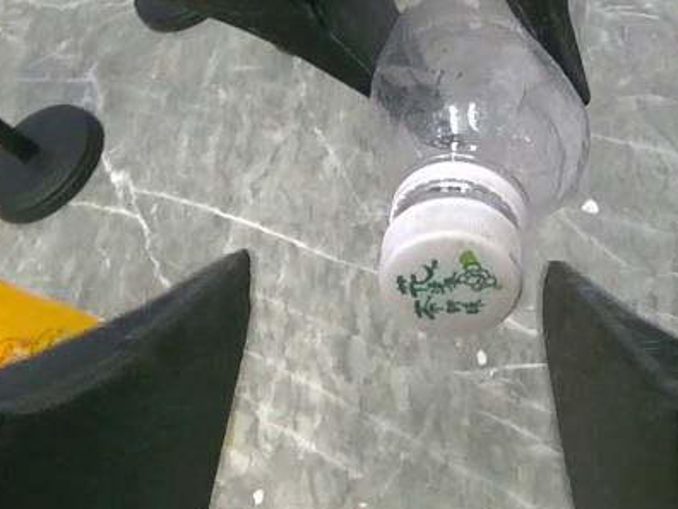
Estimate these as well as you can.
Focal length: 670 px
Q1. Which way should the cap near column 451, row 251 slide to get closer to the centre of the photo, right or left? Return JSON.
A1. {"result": "left"}

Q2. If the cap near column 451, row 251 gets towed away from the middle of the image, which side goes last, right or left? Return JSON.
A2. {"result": "left"}

